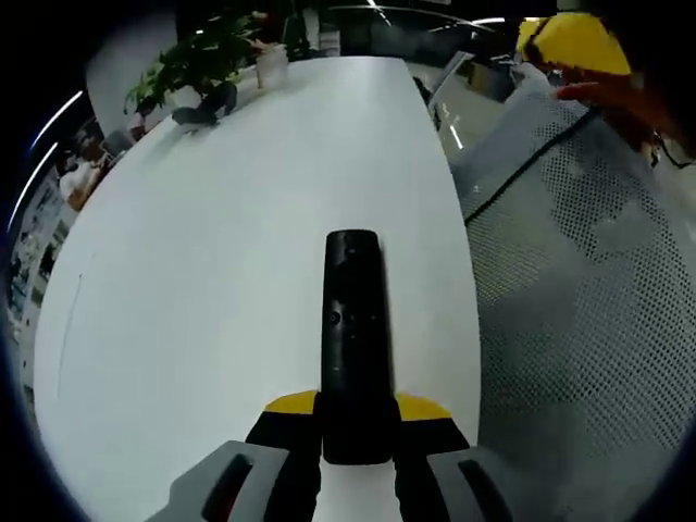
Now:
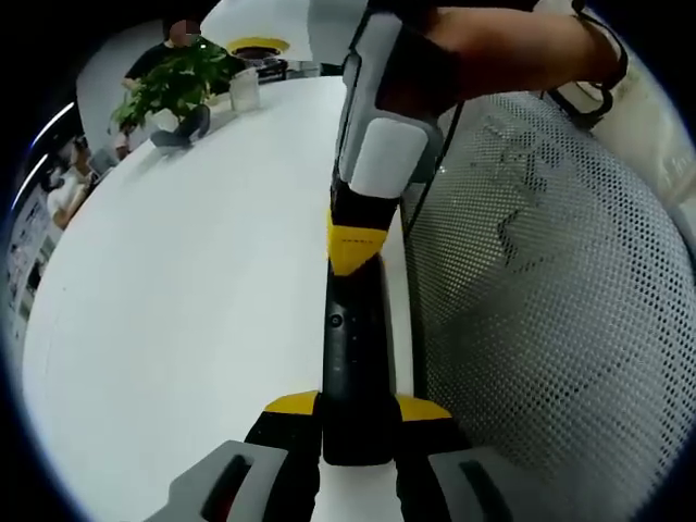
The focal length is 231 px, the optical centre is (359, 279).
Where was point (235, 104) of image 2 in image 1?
[262, 82]
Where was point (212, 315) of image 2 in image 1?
[261, 312]
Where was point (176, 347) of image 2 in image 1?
[218, 346]
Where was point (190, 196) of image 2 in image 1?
[221, 176]
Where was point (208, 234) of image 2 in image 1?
[247, 219]
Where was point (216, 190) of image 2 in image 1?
[251, 171]
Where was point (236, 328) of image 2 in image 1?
[291, 327]
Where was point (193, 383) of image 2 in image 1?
[240, 386]
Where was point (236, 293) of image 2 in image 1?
[288, 287]
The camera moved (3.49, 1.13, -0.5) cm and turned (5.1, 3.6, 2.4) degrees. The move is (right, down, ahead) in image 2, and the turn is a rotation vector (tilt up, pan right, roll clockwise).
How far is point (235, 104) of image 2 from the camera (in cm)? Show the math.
In image 1: (262, 82)
Lens distortion: too large to triangulate
Depth ≈ 44.6 cm
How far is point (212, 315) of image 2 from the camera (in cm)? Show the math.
In image 1: (261, 312)
Lens distortion: too large to triangulate
Depth ≈ 14.9 cm
